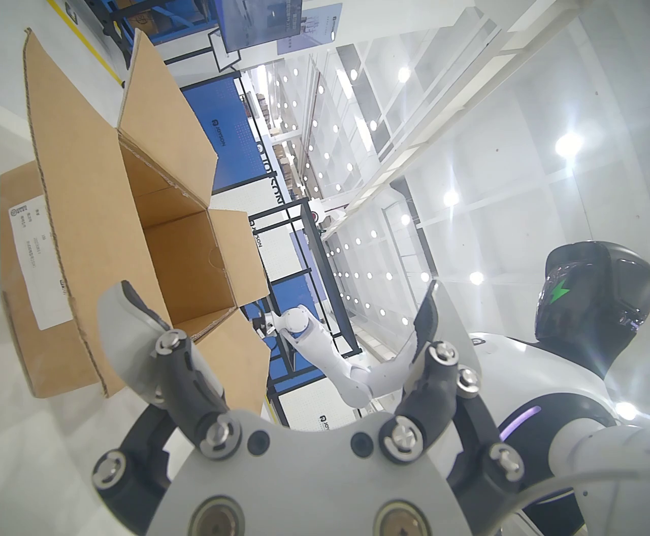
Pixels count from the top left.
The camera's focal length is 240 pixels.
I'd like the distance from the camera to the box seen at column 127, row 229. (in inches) 7
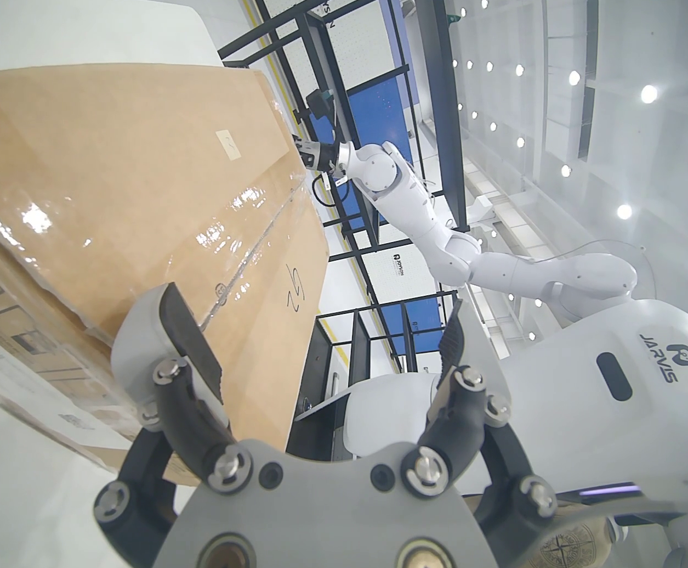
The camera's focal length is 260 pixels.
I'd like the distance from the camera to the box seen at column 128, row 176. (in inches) 4
